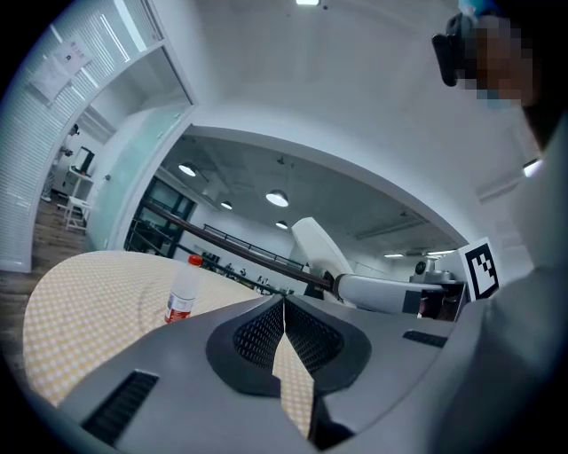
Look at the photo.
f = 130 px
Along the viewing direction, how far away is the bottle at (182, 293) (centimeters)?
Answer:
24.9 centimeters
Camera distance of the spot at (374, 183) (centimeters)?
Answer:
126.7 centimeters
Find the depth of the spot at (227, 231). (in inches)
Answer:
234.3 inches
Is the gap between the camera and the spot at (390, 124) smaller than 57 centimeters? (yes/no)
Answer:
No
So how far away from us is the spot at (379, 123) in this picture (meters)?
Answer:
1.271 meters
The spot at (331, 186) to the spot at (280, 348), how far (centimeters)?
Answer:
392.8 centimeters
